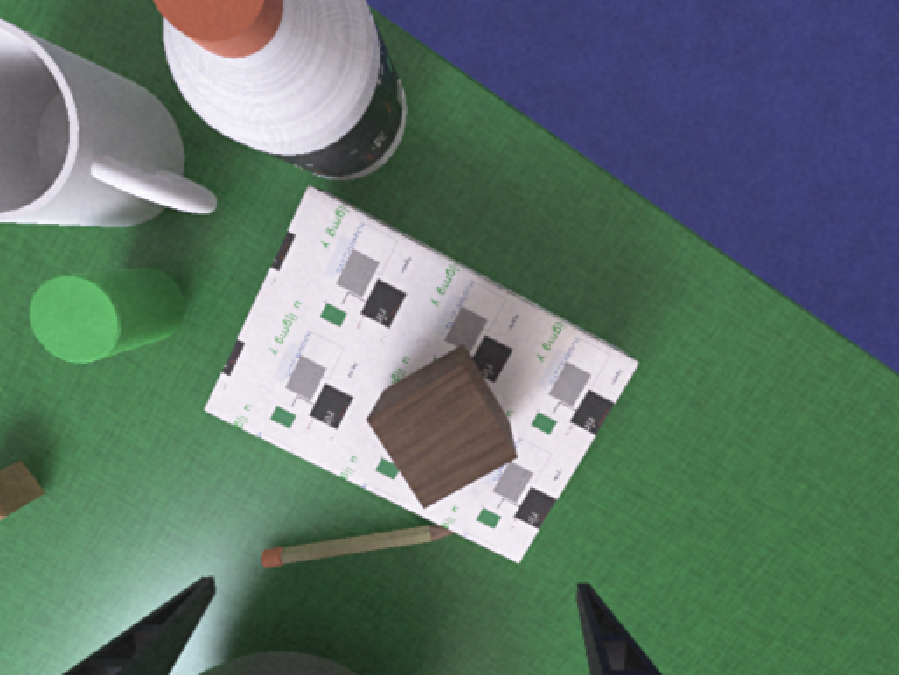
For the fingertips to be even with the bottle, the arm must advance 5.7 cm.
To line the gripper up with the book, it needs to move 2.6 cm to the left.
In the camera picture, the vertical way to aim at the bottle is up.
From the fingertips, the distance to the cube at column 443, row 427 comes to 9.3 cm.
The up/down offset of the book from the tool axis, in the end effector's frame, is 3.3 cm up.
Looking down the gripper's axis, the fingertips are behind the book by 14.0 cm.
